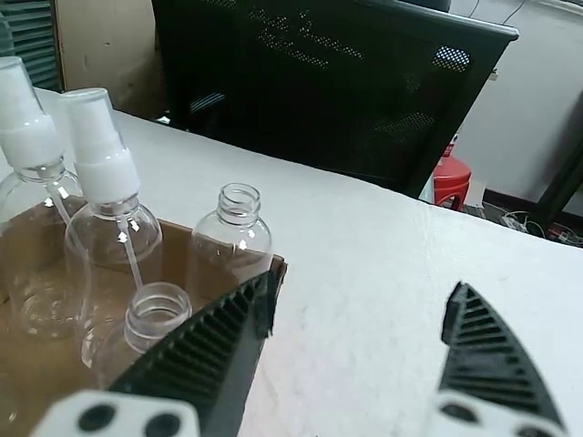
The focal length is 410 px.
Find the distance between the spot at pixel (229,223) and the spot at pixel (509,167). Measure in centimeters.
About 216.7 centimeters.

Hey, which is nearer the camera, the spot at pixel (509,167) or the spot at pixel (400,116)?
The spot at pixel (400,116).

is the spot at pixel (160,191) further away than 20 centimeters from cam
Yes.

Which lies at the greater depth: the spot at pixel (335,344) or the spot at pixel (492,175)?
The spot at pixel (492,175).

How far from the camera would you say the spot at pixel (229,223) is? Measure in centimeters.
About 18.6 centimeters.

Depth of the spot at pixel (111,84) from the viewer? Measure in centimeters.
About 121.0 centimeters.

